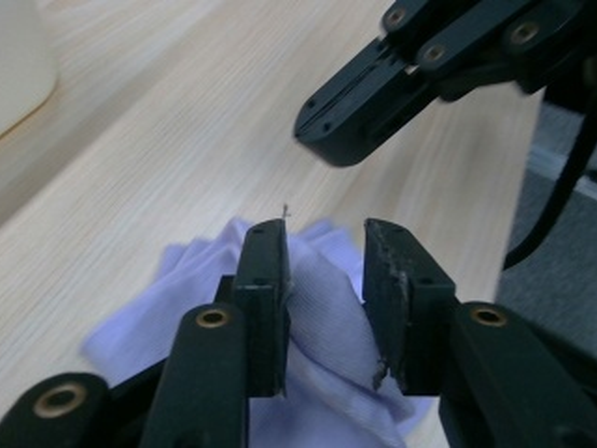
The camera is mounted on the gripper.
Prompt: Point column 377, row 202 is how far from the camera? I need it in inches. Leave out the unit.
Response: 7.1

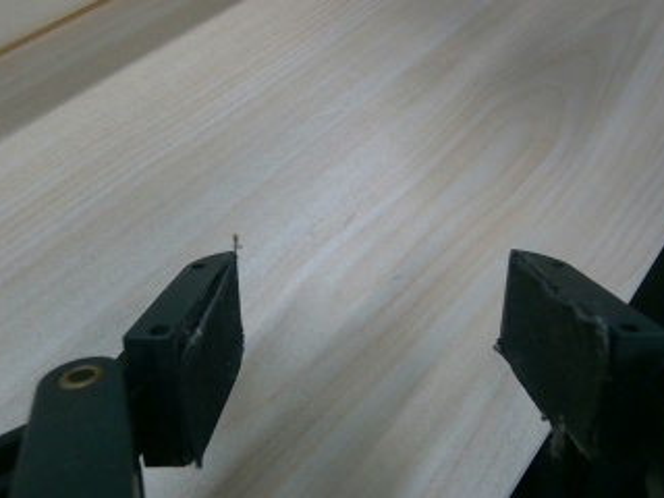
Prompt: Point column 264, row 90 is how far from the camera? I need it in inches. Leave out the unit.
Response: 6.2

